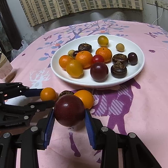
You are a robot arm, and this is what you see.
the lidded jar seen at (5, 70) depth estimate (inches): 10.5
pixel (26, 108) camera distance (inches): 5.1
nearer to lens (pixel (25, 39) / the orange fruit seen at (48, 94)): orange fruit seen at (48, 94)
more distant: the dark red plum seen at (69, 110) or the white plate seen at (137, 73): white plate
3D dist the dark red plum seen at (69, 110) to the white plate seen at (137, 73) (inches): 5.6
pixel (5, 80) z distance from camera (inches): 11.3
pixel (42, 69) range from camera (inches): 11.6
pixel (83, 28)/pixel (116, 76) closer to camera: pixel (116, 76)
